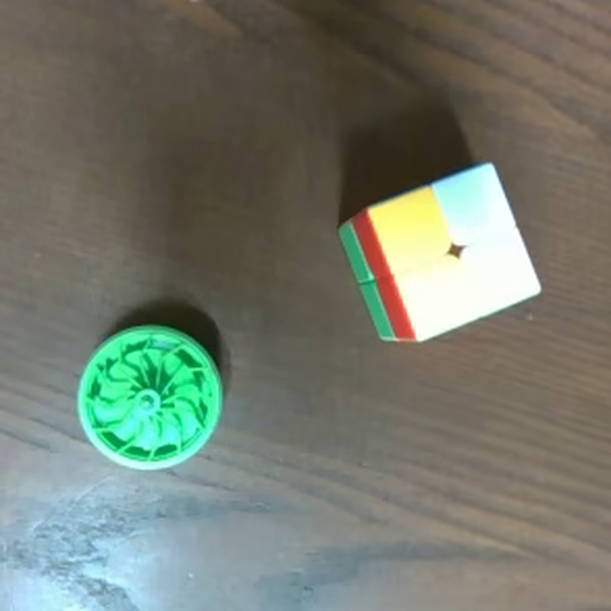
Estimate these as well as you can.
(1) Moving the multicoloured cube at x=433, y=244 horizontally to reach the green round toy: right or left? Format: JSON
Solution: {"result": "left"}
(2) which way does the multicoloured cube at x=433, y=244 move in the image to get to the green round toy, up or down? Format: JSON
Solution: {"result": "down"}
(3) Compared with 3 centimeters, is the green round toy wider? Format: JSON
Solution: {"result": true}
